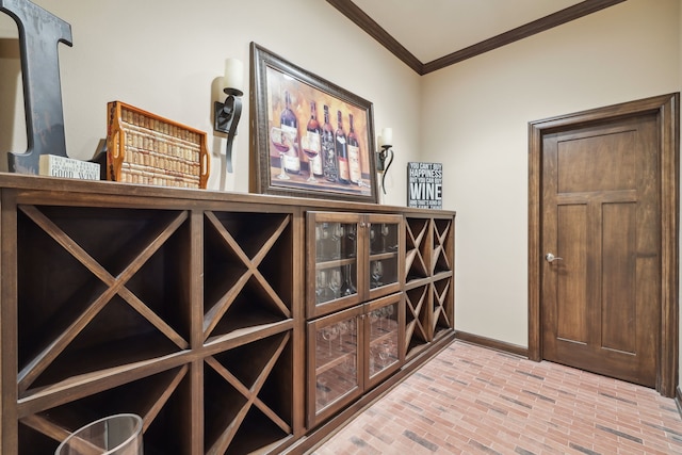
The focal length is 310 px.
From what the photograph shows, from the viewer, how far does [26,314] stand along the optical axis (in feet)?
3.51

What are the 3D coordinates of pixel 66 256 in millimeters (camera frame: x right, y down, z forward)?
(-1036, 109, 1171)

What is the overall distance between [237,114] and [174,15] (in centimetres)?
55

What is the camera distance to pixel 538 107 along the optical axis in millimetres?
2754

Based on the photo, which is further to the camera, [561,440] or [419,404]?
[419,404]

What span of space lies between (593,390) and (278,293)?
2465mm

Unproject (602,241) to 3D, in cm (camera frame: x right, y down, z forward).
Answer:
(214, 11, 253)

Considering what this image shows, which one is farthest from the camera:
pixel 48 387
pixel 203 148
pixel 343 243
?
pixel 343 243

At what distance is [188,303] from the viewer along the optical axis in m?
1.18

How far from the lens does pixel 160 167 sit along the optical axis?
4.25 ft

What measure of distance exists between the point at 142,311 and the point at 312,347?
2.71 feet

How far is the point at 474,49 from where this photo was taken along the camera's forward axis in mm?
3068

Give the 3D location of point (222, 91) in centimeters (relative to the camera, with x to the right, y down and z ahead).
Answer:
(-67, -76, 174)

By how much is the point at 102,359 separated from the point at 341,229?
1.21 metres

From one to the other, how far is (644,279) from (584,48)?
189 centimetres

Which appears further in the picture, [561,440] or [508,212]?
[508,212]

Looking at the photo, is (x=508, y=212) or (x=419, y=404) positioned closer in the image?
(x=419, y=404)

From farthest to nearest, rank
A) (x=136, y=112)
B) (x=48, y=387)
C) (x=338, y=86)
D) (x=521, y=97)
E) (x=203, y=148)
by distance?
(x=521, y=97) → (x=338, y=86) → (x=203, y=148) → (x=136, y=112) → (x=48, y=387)

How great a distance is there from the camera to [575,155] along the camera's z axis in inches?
104

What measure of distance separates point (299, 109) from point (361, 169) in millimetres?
733

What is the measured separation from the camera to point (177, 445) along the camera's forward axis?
1259 mm

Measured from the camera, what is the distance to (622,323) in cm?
246

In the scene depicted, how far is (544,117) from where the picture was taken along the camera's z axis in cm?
272
